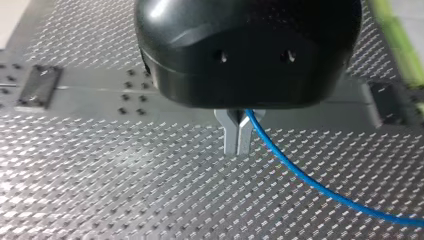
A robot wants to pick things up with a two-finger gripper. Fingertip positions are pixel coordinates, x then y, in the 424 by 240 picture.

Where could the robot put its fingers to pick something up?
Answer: [[342, 225], [350, 195]]

